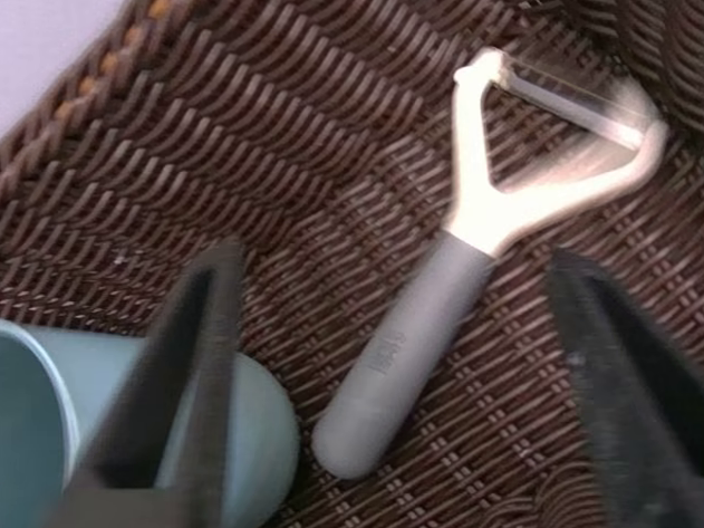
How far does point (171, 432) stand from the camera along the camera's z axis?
97 millimetres

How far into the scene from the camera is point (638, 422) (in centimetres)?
10.1

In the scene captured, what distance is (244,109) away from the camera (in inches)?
9.02

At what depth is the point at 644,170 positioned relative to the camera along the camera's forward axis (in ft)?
0.711

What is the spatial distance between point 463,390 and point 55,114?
153 mm

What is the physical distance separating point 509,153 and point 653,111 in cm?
4.5

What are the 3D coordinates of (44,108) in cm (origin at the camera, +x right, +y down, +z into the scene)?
(-8.9, -4.5, 20.7)

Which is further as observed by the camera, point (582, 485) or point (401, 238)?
point (401, 238)

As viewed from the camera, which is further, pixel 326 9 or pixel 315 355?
pixel 315 355

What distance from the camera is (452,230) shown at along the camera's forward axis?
22.8 centimetres

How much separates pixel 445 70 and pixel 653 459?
0.179 metres

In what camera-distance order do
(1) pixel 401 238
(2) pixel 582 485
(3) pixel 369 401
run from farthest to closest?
(1) pixel 401 238, (3) pixel 369 401, (2) pixel 582 485

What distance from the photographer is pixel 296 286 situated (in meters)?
0.282

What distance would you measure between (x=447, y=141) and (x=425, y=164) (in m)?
0.011

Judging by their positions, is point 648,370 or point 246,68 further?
point 246,68

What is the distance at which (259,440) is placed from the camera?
22.7 cm

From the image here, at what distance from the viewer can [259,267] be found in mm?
289

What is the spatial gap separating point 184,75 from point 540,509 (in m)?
0.160

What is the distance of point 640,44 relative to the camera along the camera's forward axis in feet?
0.677

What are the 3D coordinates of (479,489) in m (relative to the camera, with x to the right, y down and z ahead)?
(0.041, 0.073, 0.230)

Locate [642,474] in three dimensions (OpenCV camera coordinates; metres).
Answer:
(0.040, 0.029, 0.099)

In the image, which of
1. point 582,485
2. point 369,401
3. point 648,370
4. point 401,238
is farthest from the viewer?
point 401,238

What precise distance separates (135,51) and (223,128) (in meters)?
0.042
